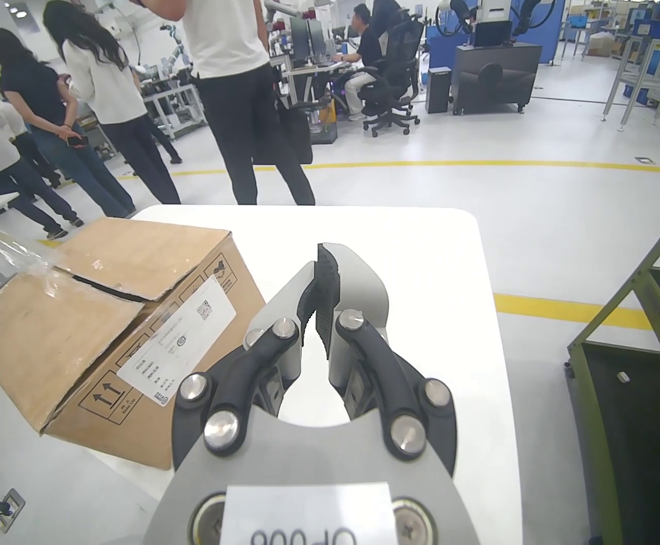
So how much further back is the spot at (432,155) than the white label at (176,345), then in centimetres? Reply in plain English. In this image, the spot at (432,155) is behind the white label at (176,345) by roughly 192.3 cm.
Estimate the distance that separates the white label at (176,345) and the spot at (495,180). In centimetres, please. Reply in plain English. Measured point to point, the white label at (176,345) and the spot at (495,180) are 218.3 cm apart.
closer one? the spot at (318,199) / the spot at (155,361)
Reply in plain English. Looking at the spot at (318,199) and the spot at (155,361), what sits nearer the lens is the spot at (155,361).
What distance is the spot at (249,299) from the camera at in centimetres? Reply in plain English. The camera's distance to the spot at (249,299) comes out to 36.0 cm.
which one is more distant the spot at (448,374) or the spot at (242,166)
Reply in plain English. Between the spot at (242,166) and the spot at (448,374), the one that lies farther from the camera is the spot at (242,166).
What's the camera's distance to the spot at (495,180) in centimetres? Reply in plain English. The estimated depth of the spot at (495,180) from the camera is 174.0 cm.
